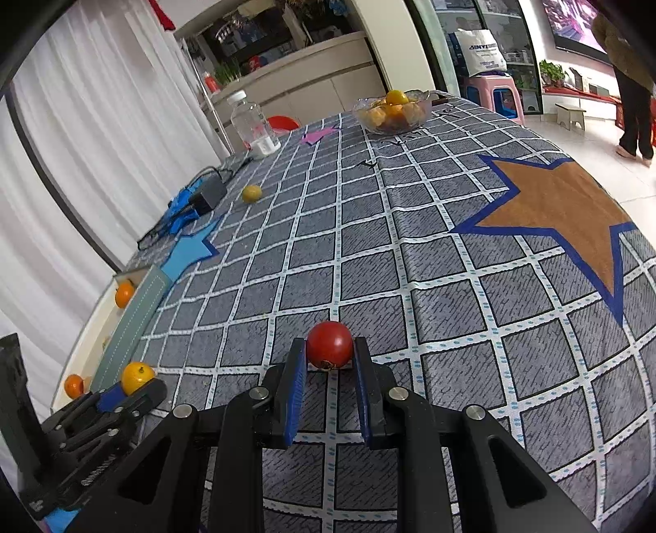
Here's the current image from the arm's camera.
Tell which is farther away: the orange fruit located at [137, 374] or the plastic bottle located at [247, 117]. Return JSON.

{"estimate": "plastic bottle"}

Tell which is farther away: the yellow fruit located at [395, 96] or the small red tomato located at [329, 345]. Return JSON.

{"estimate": "yellow fruit"}

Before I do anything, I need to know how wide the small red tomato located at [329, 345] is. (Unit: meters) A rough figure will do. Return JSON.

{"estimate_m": 0.02}

